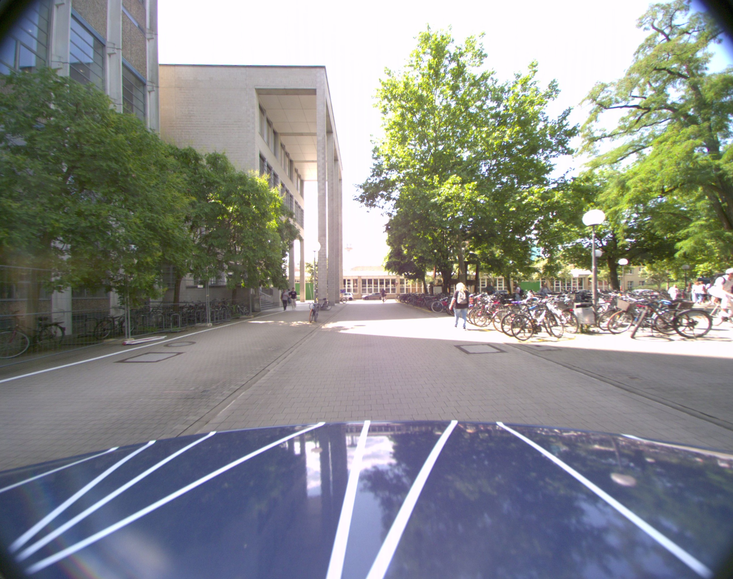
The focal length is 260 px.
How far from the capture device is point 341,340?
8714 mm

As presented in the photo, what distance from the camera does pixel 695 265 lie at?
3234 centimetres

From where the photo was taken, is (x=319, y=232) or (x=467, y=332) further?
(x=319, y=232)

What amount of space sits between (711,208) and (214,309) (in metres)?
38.4

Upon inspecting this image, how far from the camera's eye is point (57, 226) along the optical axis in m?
5.42

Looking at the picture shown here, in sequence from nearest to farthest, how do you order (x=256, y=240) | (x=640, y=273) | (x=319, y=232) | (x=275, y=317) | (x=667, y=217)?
(x=256, y=240) → (x=275, y=317) → (x=319, y=232) → (x=667, y=217) → (x=640, y=273)

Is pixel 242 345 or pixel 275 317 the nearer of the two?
pixel 242 345

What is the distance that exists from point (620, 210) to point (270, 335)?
23.3 metres

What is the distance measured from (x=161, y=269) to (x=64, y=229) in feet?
9.90

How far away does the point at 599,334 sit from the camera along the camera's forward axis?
7473mm

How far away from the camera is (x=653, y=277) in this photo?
164 feet

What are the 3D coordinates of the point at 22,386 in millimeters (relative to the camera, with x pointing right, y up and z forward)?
(-6119, -1654, 4554)

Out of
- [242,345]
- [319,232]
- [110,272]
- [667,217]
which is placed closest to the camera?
[110,272]

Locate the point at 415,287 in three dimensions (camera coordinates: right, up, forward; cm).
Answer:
(957, 107, 5212)

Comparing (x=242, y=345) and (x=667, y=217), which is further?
(x=667, y=217)

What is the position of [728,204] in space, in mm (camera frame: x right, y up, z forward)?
(23200, 5650, 16557)

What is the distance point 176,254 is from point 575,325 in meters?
12.7

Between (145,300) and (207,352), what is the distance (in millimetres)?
2219

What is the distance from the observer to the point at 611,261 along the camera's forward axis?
29935 millimetres

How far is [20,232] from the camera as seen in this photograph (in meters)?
5.12

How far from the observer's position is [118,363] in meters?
6.02

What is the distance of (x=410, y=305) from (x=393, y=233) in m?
7.88

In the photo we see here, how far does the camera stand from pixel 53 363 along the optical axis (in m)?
5.93
